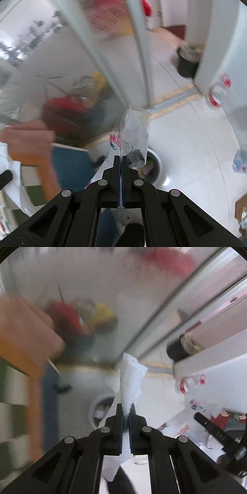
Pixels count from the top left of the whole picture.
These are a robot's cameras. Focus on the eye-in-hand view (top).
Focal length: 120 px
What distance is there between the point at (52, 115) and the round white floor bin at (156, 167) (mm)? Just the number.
631
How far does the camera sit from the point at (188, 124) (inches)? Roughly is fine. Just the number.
33
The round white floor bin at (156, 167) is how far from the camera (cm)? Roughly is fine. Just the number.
62
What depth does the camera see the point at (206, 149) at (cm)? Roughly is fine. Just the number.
75
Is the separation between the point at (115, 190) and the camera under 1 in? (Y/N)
N
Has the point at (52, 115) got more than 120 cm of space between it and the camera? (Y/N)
N
